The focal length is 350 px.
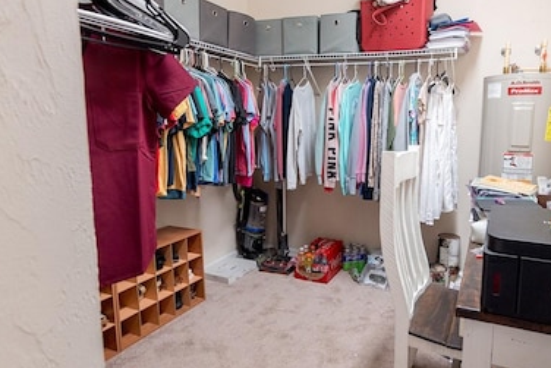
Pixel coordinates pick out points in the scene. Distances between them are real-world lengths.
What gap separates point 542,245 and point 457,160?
193 centimetres

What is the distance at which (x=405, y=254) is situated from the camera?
137cm

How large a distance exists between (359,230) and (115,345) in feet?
5.99

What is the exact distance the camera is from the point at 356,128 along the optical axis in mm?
2404

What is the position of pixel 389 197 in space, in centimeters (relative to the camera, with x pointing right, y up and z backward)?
(42, -5, -120)

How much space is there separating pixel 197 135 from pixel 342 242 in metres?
1.54

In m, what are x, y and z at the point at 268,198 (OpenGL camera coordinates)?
(-0.01, -0.13, -3.29)

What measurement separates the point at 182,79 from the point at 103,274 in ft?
2.34

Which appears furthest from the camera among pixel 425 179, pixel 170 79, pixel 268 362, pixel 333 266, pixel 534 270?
pixel 333 266

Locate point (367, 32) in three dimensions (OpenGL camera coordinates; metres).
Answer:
(0.67, 1.08, -2.36)

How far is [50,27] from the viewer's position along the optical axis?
0.46 m

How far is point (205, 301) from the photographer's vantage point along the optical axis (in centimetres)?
259

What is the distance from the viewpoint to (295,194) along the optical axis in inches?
128

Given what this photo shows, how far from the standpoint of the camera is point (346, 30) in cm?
246

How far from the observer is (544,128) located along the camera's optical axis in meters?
1.67

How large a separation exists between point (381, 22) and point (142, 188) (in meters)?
1.91

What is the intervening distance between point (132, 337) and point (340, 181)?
1561mm

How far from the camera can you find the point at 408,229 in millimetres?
1454

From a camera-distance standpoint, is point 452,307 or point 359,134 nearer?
point 452,307

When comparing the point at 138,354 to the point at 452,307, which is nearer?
the point at 452,307

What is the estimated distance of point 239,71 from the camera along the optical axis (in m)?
2.82

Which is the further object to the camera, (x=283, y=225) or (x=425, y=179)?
(x=283, y=225)

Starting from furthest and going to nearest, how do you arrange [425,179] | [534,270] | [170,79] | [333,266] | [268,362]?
[333,266] > [425,179] > [268,362] > [170,79] > [534,270]
